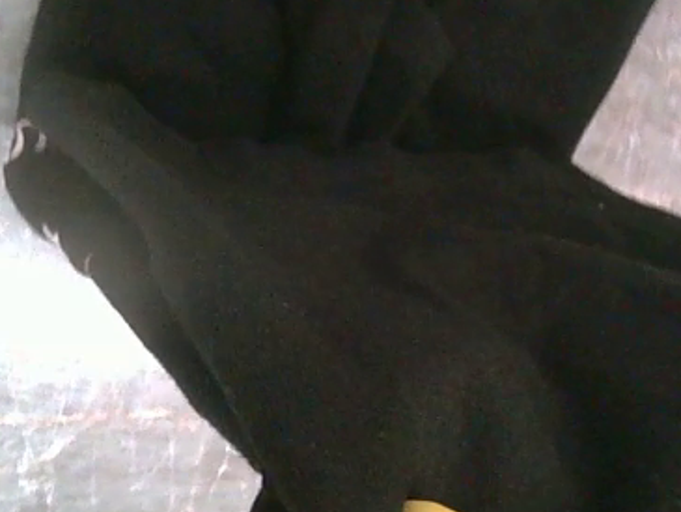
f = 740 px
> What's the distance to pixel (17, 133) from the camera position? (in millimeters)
232mm
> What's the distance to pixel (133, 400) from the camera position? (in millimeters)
301mm
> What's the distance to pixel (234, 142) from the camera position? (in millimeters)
259mm
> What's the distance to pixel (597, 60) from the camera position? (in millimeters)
322mm
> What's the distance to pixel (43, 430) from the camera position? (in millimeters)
288mm
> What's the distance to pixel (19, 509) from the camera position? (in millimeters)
296mm
